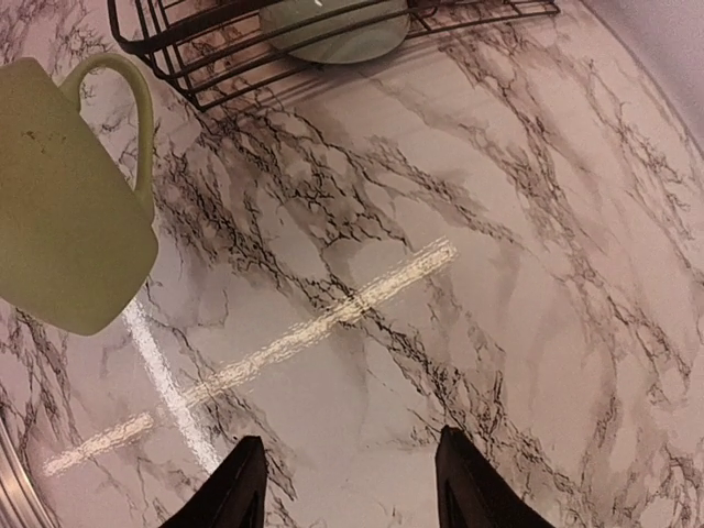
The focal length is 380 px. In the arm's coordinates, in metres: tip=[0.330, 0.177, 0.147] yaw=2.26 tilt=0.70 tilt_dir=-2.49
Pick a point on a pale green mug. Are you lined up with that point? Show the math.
Pale green mug: at (79, 248)
Going straight down, the gripper lands at: (340, 395)
Gap right in the picture ≈ -0.096 m
Gap up in the picture ≈ 0.060 m
Picture right, in the arm's axes = (cos(yaw), sin(yaw)) = (cos(2.26), sin(2.26)) = (-0.636, 0.772)
Picture up, in the arm's axes = (-sin(yaw), cos(yaw)) = (-0.772, -0.636)
Move = gap right × picture right + gap up × picture up = -0.096 × (-0.636, 0.772) + 0.060 × (-0.772, -0.636) = (0.015, -0.112) m
New position = tip + move = (0.330, 0.177) + (0.015, -0.112) = (0.345, 0.065) m
Length of the move = √(0.015² + (-0.112)²) = 0.113 m
Lined up (within 0.02 m)? 0.113 ≥ 0.02, so no
